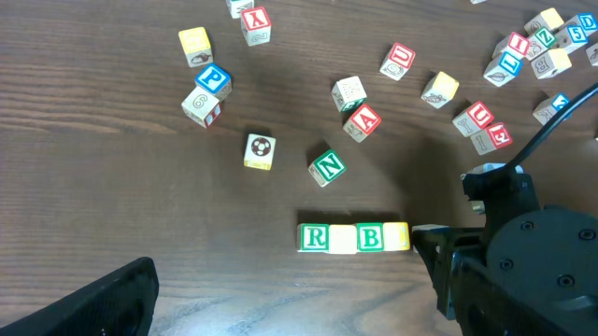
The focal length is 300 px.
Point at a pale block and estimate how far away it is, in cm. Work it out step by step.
Position in the image: (349, 96)
Edge pixels: (333, 100), (363, 88)
Size in pixels = √((363 - 333)² + (100 - 88)²) = 32 px
Physical size ≈ 3.9 cm
Depth = focal length · physical size / size in pixels = 300 · 3.9 / 32 = 36.6 cm
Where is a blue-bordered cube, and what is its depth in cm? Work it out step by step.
Position in the image: (212, 79)
Edge pixels: (201, 71), (230, 91)
Size in pixels = √((230 - 201)² + (91 - 71)²) = 35 px
Physical size ≈ 3.8 cm
Depth = focal length · physical size / size in pixels = 300 · 3.8 / 35 = 32.6 cm
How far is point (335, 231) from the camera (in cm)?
32.2
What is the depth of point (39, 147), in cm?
32.2
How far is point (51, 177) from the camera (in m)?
0.32
